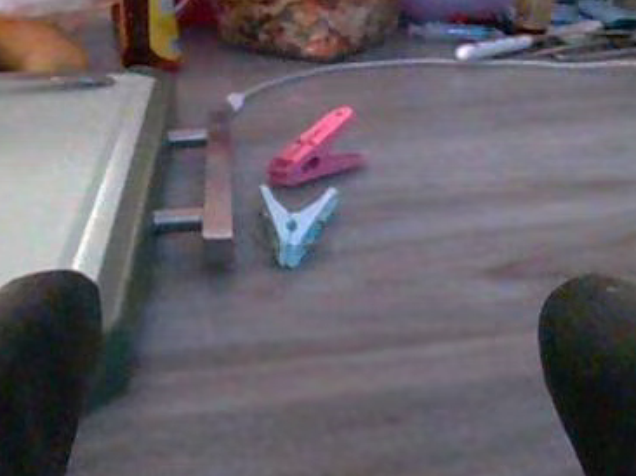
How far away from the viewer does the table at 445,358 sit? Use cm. 21.0 centimeters from the camera.
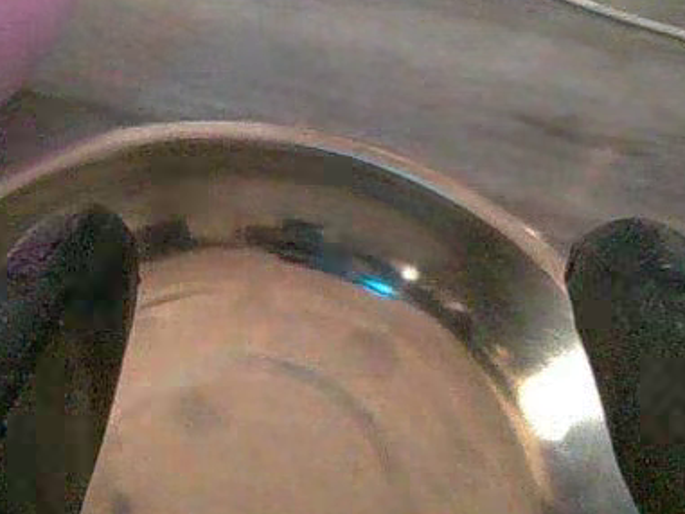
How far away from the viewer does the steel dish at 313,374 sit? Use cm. 15.0 centimeters from the camera.
